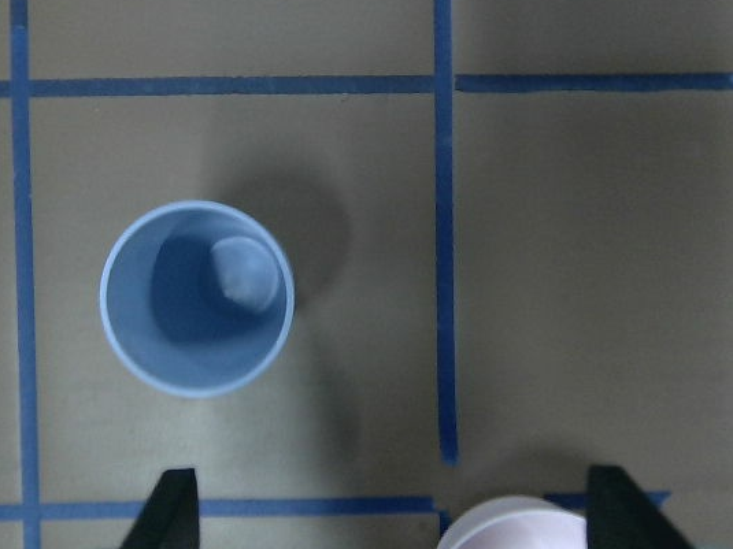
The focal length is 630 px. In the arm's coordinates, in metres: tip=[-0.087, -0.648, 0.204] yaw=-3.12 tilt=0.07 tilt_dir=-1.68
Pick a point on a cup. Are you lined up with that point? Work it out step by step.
Cup: at (197, 279)
Going straight down, the gripper lands at: (365, 332)
Gap right in the picture ≈ -0.094 m
Gap up in the picture ≈ 0.032 m
Picture right, in the arm's axes = (cos(yaw), sin(yaw)) = (cos(-3.12), sin(-3.12)) = (-1.000, -0.022)
Picture up, in the arm's axes = (-sin(yaw), cos(yaw)) = (0.022, -1.000)
Move = gap right × picture right + gap up × picture up = -0.094 × (-1.000, -0.022) + 0.032 × (0.022, -1.000) = (0.095, -0.030) m
New position = tip + move = (-0.087, -0.648) + (0.095, -0.030) = (0.008, -0.678) m
Length of the move = √(0.095² + (-0.030)²) = 0.100 m
Lined up (within 0.02 m)? 0.100 ≥ 0.02, so no
